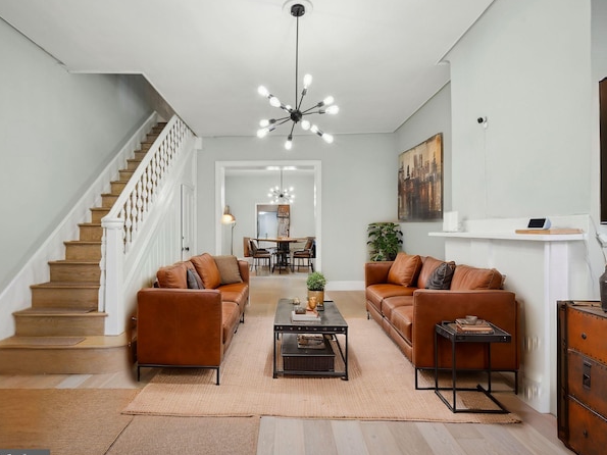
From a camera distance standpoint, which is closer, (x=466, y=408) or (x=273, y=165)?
(x=466, y=408)

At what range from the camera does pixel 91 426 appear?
2124mm

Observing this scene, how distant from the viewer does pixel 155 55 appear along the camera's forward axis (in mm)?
3860

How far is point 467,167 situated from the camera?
3.59m

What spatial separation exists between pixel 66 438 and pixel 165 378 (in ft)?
2.76

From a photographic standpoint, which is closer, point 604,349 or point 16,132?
point 604,349

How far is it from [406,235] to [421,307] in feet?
13.1

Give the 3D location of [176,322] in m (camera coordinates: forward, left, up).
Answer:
(2.72, 1.05, -0.79)

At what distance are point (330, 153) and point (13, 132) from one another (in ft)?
16.8

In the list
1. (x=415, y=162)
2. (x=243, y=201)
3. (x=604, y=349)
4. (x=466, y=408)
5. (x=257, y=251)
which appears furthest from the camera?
(x=243, y=201)

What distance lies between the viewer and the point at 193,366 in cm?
272

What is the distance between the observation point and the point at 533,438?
6.81ft

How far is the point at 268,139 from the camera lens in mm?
6972

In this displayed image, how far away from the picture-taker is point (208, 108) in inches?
217

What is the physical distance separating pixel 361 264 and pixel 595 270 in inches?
194

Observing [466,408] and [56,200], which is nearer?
[466,408]

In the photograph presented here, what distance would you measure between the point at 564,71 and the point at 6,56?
4.88 metres

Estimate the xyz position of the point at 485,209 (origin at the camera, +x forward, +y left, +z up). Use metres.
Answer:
(3.30, -1.79, 0.18)

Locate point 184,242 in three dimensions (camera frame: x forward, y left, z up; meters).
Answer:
(5.93, 2.16, -0.27)

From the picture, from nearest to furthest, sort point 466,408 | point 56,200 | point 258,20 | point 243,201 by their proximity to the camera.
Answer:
point 466,408
point 258,20
point 56,200
point 243,201

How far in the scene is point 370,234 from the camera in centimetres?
684

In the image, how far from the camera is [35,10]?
121 inches

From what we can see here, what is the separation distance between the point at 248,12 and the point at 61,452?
12.0 ft
